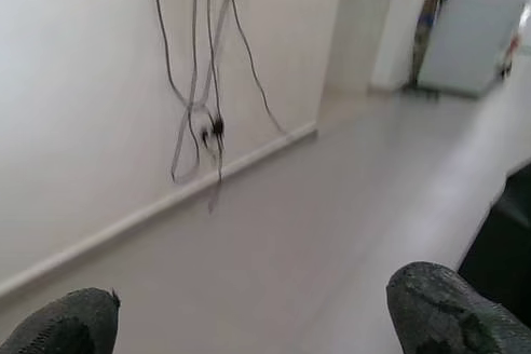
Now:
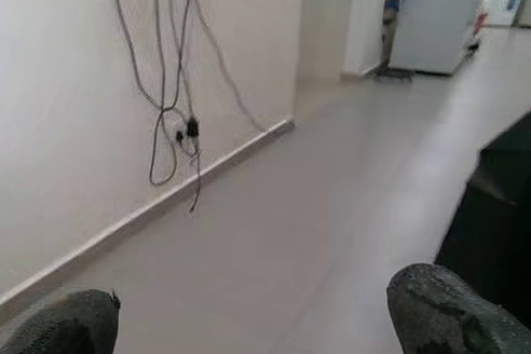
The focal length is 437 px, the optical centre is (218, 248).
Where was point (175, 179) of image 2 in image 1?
[196, 177]
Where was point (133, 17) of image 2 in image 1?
[171, 15]
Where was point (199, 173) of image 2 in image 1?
[220, 172]
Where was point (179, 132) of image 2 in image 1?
[205, 130]
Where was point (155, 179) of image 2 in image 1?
[177, 175]
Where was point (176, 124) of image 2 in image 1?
[202, 122]
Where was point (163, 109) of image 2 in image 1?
[191, 107]
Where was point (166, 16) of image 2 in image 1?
[203, 16]
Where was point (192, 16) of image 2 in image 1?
[228, 18]
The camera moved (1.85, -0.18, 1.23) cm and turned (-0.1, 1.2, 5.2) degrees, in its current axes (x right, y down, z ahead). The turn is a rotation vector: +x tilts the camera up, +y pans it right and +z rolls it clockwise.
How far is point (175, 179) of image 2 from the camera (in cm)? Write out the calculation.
Match in image 1: (196, 177)
Lens distortion: small
Without the rotation = (196, 177) rotated by (0.1, -1.2, -5.2) degrees = (180, 179)
Parallax in x = 180 − 175 = 5 px, too small to triangulate
Depth by eye ≈ 158.5 cm
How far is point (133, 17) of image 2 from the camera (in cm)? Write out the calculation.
Match in image 1: (171, 15)
Lens distortion: small
Without the rotation = (171, 15) rotated by (0.1, -1.2, -5.2) degrees = (141, 19)
Parallax in x = 141 − 133 = 8 px, too small to triangulate
Depth by eye ≈ 118.1 cm
